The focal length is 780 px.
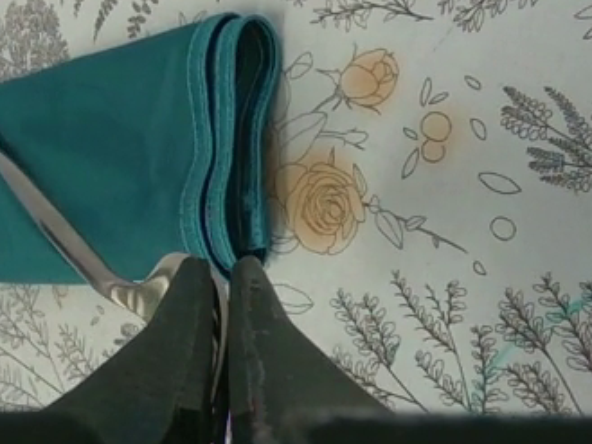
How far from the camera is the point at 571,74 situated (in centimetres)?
18.8

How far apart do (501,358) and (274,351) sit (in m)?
0.116

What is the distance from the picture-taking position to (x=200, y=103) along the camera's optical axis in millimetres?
234

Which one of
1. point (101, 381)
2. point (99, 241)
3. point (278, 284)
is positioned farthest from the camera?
point (99, 241)

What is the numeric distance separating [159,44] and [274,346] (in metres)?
0.182

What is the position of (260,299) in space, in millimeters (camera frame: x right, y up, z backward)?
(-6, -11, -116)

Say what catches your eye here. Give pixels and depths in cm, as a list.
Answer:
- slim silver utensil (60, 222): 28.5 cm
- narrow folded case (69, 168): 28.6 cm

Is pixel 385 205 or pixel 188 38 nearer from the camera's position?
pixel 385 205

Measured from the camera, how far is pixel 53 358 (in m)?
0.309

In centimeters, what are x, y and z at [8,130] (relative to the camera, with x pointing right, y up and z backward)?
(-11.9, 3.8, -31.0)

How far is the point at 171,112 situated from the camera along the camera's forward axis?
0.819 feet

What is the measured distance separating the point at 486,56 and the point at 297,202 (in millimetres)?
70

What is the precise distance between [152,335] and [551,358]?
0.120 m

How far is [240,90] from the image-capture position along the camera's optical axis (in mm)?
233

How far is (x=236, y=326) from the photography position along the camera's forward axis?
0.105 meters

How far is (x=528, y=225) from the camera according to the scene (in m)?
0.194

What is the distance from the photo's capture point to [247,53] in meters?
0.234

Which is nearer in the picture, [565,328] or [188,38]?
[565,328]
